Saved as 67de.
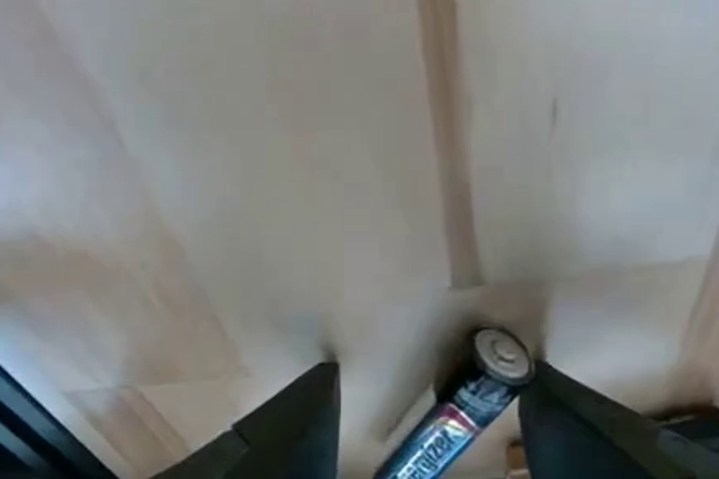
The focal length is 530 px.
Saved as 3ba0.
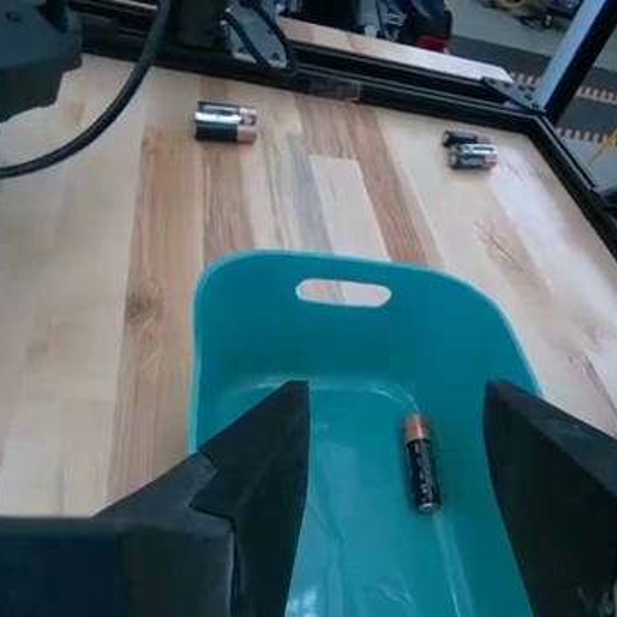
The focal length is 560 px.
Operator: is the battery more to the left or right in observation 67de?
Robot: right
